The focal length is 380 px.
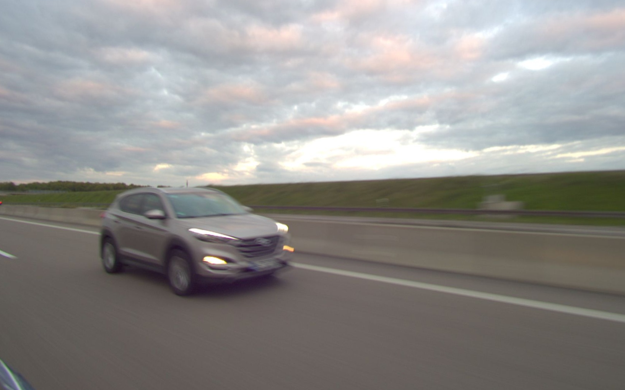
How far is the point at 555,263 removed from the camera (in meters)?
5.97

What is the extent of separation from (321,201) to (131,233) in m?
31.6

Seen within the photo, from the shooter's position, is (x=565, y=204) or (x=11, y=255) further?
(x=565, y=204)

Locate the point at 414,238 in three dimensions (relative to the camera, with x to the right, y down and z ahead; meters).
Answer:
(2.06, 0.85, 7.67)

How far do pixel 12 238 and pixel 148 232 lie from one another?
1054cm

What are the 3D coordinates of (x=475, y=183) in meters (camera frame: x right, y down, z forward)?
(13.25, -0.95, 30.85)

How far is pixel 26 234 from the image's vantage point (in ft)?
52.9

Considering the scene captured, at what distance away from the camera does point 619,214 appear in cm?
1937

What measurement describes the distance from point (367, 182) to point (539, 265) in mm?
33626

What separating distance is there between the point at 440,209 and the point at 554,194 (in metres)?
7.68

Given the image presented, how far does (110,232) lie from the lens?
798cm

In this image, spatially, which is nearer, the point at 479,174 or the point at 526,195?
the point at 526,195

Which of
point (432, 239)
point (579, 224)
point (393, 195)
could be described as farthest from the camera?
point (393, 195)

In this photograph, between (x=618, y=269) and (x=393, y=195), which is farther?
(x=393, y=195)

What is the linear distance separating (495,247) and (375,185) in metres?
31.4

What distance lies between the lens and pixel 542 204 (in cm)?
2531

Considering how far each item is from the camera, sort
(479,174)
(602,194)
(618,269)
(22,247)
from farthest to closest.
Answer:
(479,174) > (602,194) > (22,247) > (618,269)

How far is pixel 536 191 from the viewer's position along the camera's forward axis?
1061 inches

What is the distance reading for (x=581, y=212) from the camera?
2041 centimetres

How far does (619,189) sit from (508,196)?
634cm

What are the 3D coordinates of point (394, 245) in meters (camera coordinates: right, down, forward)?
(1.70, 1.01, 7.91)

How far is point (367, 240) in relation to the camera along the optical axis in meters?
8.38

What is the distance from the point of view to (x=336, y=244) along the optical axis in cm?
889
